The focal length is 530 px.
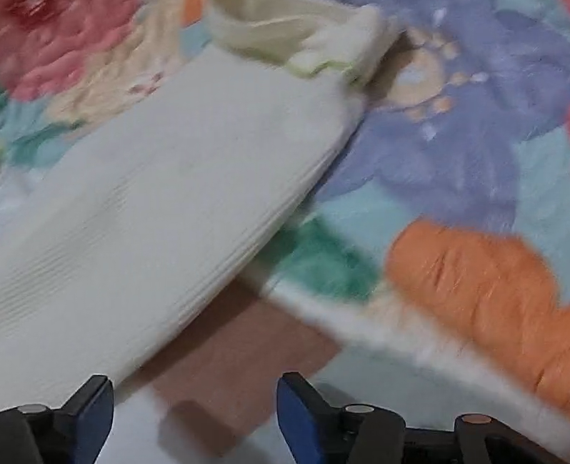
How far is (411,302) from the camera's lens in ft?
0.528

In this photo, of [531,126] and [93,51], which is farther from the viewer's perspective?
[93,51]

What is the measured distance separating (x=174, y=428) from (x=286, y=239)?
7.7 cm

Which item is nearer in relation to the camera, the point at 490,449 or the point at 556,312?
the point at 490,449

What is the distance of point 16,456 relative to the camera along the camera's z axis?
6.9 cm

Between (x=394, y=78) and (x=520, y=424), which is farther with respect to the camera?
(x=394, y=78)

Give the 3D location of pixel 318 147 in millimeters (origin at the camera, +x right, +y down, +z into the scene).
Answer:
(13, -31, 198)

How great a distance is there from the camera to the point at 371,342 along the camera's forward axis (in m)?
0.160

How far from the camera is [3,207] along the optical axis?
0.317 metres

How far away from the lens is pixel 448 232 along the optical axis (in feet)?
0.527

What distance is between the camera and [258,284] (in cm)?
19.2

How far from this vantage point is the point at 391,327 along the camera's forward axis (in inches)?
6.31

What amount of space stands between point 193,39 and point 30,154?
0.139 meters

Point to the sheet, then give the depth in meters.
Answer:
[245,365], 0.174 meters

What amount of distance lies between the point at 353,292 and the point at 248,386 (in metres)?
0.046

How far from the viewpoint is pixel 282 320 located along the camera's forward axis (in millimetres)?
181

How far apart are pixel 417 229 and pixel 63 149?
256mm

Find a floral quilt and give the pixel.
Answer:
(559, 94)

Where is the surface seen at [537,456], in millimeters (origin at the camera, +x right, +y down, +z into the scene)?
(43, 35, 75)
